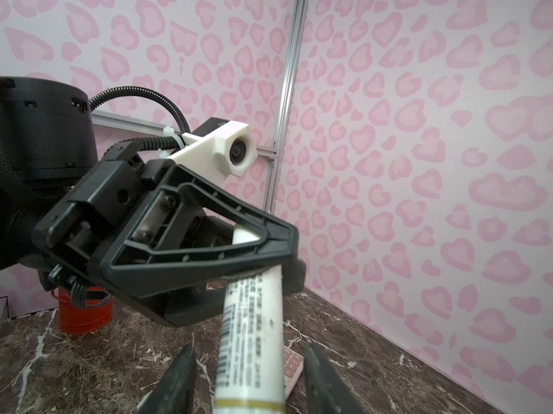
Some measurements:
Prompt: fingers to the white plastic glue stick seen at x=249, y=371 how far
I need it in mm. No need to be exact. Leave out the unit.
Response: 20

